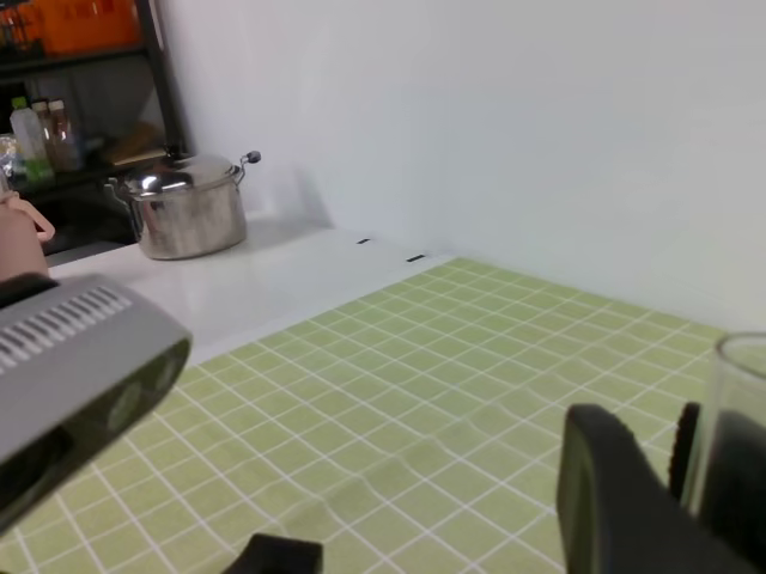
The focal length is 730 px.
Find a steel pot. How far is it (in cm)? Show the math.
Position in the image: (184, 203)
Edge pixels: (188, 158), (192, 256)
Size in pixels = √((192 − 188)² + (256 − 158)²) = 98 px
Actual size ≈ 18.2 cm
Depth = focal length × actual size ÷ size in pixels = 730 × 18.2 ÷ 98 = 135.6 cm
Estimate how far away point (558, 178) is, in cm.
89.3
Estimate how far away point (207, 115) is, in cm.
162.3
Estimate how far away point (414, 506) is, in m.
0.569
